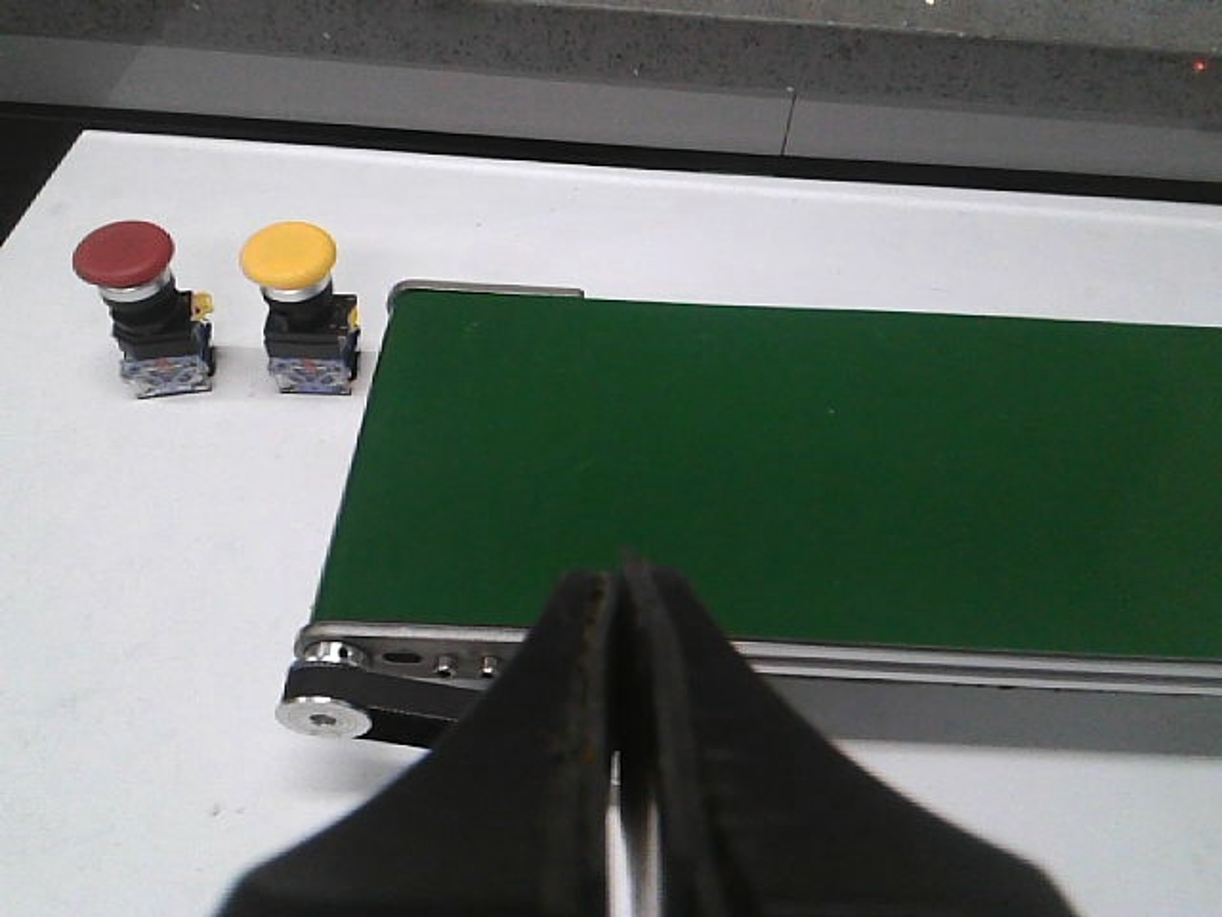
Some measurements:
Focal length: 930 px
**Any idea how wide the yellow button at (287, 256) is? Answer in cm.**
3.7 centimetres.

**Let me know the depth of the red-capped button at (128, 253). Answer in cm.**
37.9 centimetres.

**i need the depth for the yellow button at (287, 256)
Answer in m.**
0.383 metres.

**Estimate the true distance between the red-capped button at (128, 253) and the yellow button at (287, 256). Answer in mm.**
62 millimetres.

